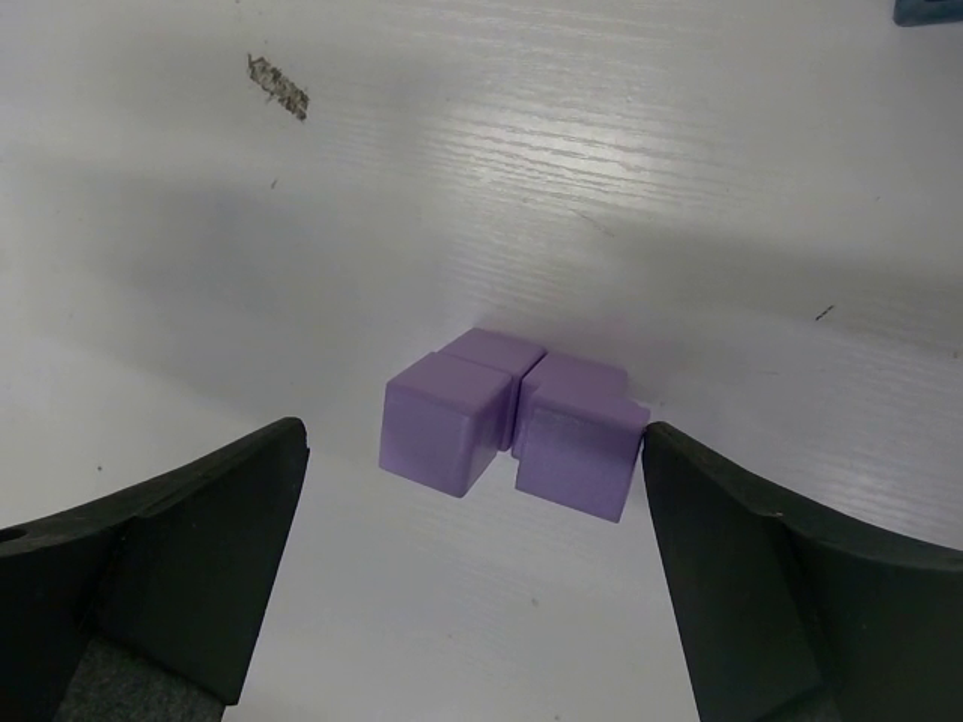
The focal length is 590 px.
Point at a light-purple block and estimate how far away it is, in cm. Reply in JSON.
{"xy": [443, 421], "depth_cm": 16.4}
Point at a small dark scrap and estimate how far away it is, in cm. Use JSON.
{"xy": [276, 83], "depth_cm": 21.9}
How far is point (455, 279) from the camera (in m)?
0.217
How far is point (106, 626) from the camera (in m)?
0.074
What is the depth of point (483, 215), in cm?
20.6
